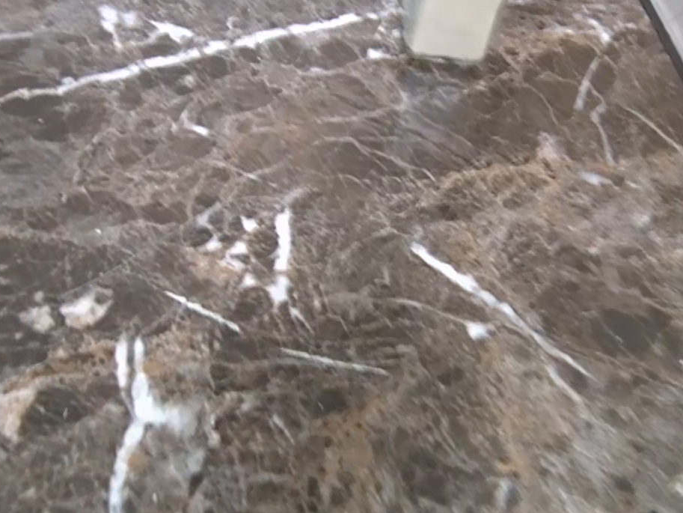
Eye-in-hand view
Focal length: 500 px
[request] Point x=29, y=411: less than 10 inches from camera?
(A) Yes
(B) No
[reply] A
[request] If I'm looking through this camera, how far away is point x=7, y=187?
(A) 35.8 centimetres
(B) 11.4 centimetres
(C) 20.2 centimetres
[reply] C
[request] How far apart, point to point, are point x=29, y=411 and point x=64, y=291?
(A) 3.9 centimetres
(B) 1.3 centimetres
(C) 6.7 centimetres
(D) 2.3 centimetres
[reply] A
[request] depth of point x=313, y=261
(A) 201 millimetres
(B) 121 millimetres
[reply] A
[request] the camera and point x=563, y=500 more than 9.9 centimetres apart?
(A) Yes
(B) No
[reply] A
